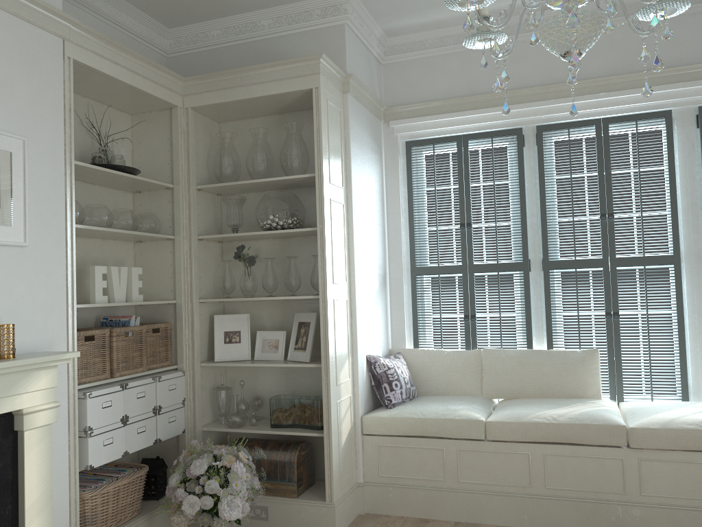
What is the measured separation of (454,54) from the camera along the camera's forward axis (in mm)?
4560

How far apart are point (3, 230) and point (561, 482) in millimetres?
3170

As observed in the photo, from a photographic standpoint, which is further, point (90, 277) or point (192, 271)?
point (192, 271)

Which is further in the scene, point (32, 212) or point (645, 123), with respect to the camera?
point (645, 123)

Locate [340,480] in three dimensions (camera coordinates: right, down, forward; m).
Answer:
(-0.06, 1.28, 3.59)

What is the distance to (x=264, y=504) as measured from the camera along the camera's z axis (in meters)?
3.64

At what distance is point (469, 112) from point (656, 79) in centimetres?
124

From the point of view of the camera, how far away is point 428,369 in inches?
173

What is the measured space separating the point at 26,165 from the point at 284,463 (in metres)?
2.15

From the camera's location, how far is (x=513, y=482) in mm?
3584

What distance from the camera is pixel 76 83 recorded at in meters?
3.42

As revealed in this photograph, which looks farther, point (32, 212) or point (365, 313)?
point (365, 313)

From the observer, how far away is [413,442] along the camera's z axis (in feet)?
12.4

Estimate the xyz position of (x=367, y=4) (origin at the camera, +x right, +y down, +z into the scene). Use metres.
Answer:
(0.11, -1.75, 4.11)

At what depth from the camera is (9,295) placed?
2652mm

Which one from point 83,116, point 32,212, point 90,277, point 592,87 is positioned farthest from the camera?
point 592,87

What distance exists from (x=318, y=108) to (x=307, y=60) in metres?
0.29

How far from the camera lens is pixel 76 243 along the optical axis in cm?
353

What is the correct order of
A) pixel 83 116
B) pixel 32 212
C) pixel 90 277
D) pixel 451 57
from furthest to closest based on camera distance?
pixel 451 57
pixel 83 116
pixel 90 277
pixel 32 212

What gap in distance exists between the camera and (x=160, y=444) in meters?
3.88

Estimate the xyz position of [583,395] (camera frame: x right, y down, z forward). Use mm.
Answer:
(1540, 873, 4023)

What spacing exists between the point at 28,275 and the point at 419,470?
247 centimetres

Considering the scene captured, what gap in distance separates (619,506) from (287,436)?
6.66 feet
